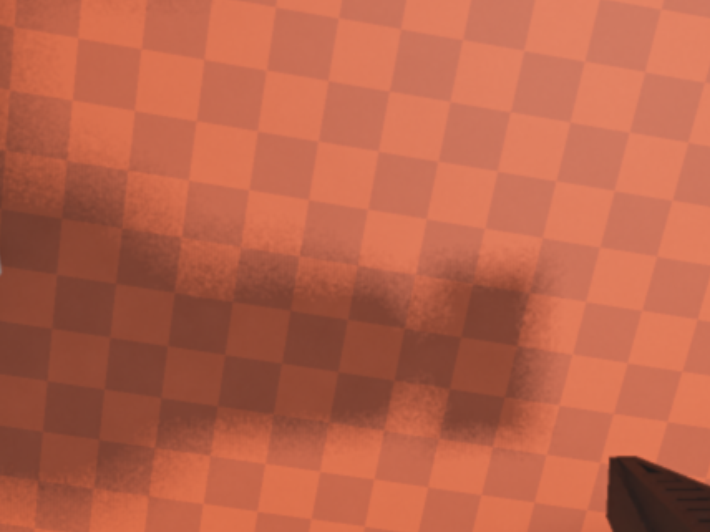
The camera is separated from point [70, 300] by 16.2 centimetres.
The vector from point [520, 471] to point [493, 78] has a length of 6.8 centimetres.
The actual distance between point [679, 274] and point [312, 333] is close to 6.0 centimetres.
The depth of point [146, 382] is 16.6 centimetres.
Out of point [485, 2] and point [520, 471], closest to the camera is point [485, 2].
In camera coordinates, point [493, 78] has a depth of 15.1 centimetres.
